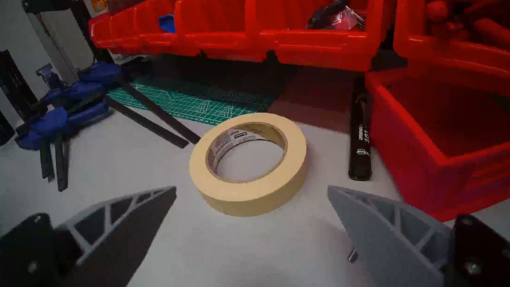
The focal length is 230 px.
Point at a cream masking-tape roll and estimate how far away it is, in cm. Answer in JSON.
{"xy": [256, 196], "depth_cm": 17.6}
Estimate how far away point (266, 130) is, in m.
0.25
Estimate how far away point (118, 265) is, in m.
0.07
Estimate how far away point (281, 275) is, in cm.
14.9
